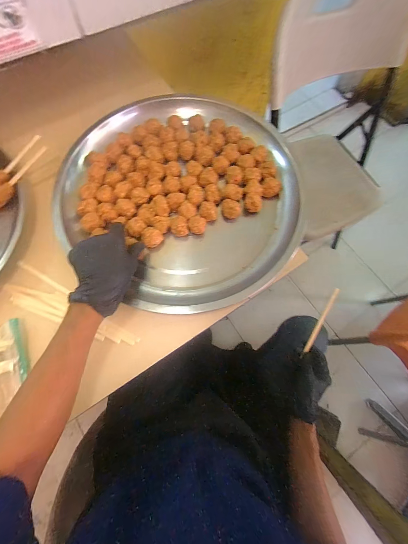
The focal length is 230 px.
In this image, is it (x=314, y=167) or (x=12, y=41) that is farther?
(x=314, y=167)

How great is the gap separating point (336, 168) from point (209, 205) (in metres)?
0.825

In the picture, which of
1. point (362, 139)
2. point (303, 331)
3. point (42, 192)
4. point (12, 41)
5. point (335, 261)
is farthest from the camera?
point (335, 261)

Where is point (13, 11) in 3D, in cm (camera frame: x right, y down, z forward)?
(-28.5, -39.2, 34.8)

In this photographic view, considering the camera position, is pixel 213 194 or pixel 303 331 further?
pixel 303 331

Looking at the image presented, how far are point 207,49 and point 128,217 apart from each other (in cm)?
79.4

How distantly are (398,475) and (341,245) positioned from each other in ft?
3.263

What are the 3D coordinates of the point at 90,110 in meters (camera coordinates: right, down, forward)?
(-0.299, -0.428, 0.603)

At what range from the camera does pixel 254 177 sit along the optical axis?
1.501 ft

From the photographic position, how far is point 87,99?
1.988 ft

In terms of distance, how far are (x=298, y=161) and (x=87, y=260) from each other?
1.219m

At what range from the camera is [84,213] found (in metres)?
0.441

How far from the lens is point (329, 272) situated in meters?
1.452

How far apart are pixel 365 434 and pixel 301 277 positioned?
99.3 cm

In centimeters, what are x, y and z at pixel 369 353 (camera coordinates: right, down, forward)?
(68.8, 33.6, 91.8)

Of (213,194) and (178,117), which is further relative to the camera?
(178,117)

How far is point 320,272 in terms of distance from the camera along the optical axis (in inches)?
58.29

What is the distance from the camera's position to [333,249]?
50.40 inches

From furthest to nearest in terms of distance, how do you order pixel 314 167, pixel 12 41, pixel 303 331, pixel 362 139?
pixel 314 167 → pixel 362 139 → pixel 303 331 → pixel 12 41

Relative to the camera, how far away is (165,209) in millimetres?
446

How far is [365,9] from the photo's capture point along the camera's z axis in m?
0.589

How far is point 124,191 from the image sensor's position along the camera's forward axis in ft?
1.478

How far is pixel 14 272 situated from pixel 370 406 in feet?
4.233
